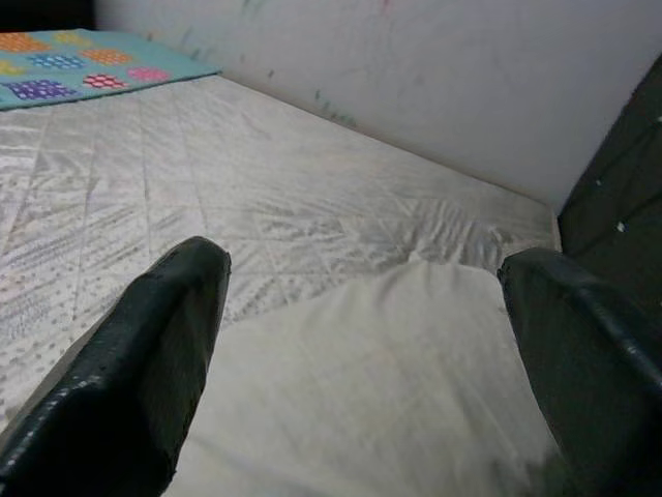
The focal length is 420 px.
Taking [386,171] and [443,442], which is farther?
[386,171]

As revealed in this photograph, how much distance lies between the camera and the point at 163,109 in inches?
45.98

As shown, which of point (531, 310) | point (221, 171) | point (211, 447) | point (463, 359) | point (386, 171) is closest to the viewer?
point (531, 310)

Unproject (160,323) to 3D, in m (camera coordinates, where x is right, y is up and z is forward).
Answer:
(-0.026, -0.012, 0.064)

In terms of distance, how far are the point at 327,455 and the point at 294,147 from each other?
0.958 meters

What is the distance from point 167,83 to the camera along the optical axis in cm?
132.4

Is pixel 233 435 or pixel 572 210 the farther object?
pixel 572 210

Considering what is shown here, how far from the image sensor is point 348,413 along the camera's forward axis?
13.81 inches

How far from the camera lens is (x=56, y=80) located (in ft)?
3.754

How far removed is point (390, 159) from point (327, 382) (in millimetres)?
974

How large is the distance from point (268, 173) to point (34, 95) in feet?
2.009

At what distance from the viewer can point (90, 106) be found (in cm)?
107.5

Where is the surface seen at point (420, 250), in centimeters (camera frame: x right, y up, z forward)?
(18.7, -1.3, 90.3)

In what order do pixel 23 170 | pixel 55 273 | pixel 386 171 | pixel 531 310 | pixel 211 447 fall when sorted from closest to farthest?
pixel 531 310 → pixel 211 447 → pixel 55 273 → pixel 23 170 → pixel 386 171

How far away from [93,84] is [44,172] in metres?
0.515

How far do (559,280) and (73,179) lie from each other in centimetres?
90.3

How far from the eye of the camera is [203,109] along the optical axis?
1.233 m

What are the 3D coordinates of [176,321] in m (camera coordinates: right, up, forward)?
(-0.025, -0.012, 0.067)

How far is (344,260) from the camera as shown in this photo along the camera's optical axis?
810mm

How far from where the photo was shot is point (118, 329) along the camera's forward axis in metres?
0.061

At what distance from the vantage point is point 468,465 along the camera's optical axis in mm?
349

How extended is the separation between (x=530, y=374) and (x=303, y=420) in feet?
0.915
